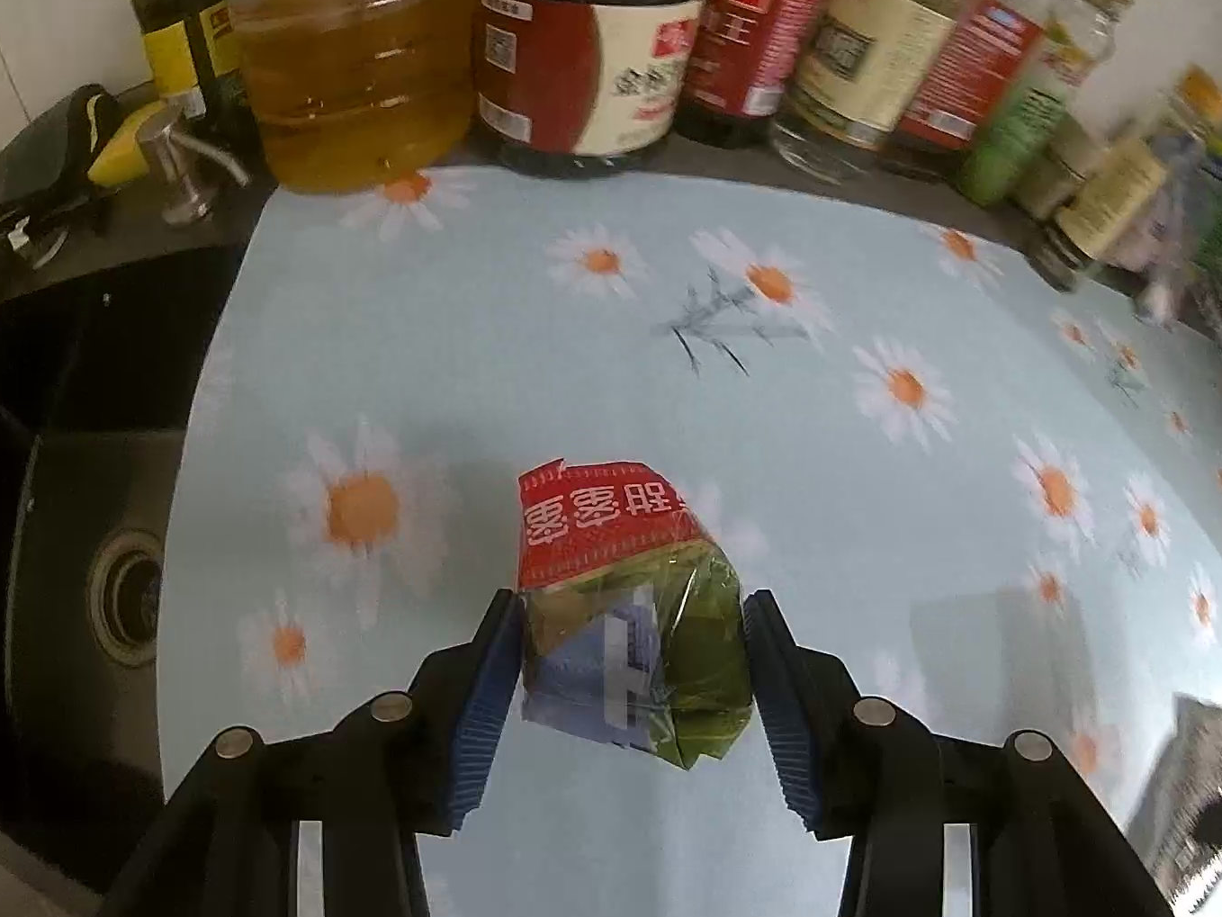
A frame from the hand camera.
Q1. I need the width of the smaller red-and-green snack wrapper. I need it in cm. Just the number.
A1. 4.6

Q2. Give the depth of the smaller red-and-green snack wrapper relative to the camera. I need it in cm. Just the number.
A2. 10.8

